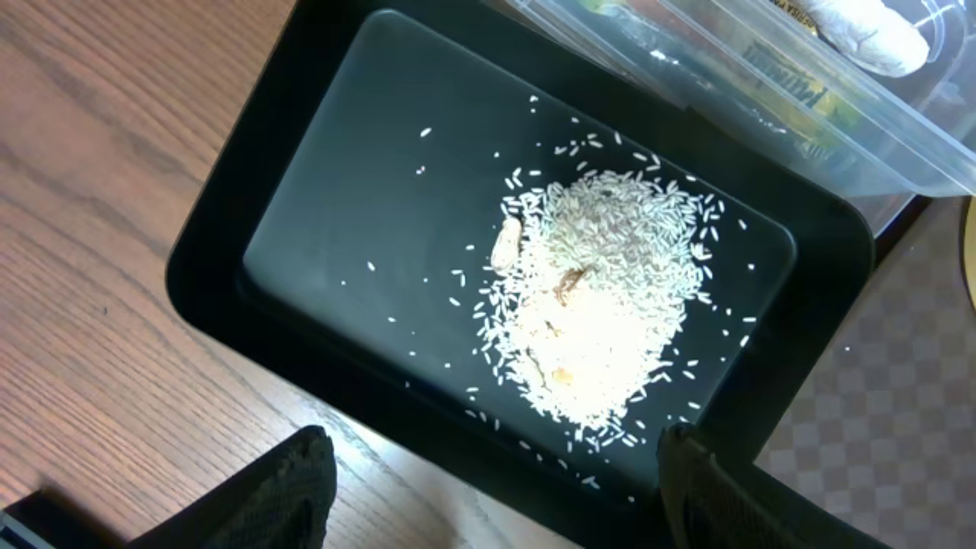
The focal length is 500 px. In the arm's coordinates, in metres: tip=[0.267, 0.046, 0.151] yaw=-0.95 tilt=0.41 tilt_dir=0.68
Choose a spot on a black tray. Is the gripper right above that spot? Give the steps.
Black tray: at (446, 66)
Spot straight below the gripper: (497, 328)
Offset right in the picture ≈ -0.028 m
Offset up in the picture ≈ 0.132 m
Picture right, in the arm's axes = (cos(yaw), sin(yaw)) = (cos(-0.95), sin(-0.95)) = (0.582, -0.813)
Picture up, in the arm's axes = (-sin(yaw), cos(yaw)) = (0.813, 0.582)
Move = offset right * picture right + offset up * picture up = -0.028 * (0.582, -0.813) + 0.132 * (0.813, 0.582) = (0.091, 0.100) m
Target = tip + move = (0.267, 0.046) + (0.091, 0.100) = (0.358, 0.146) m
Length of the move = sqrt(0.091^2 + 0.100^2) = 0.135 m
Lined up (within 0.02 m)? 0.135 >= 0.02, so no
